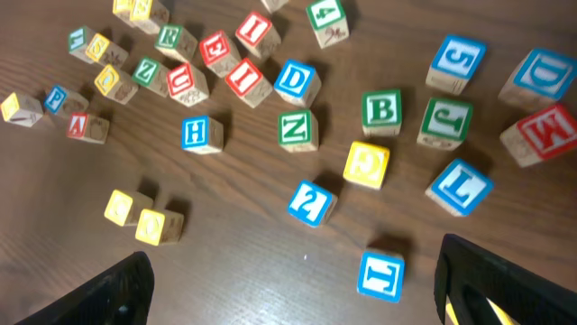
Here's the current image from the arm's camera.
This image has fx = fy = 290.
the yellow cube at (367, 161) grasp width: 3.0 centimeters
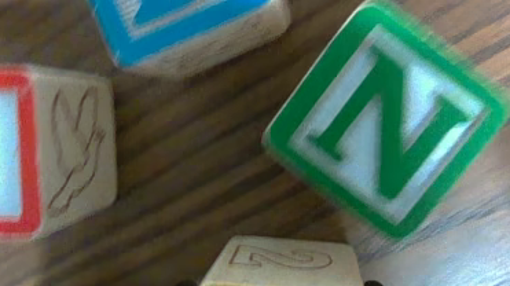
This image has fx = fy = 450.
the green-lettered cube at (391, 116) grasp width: 2.9 centimeters
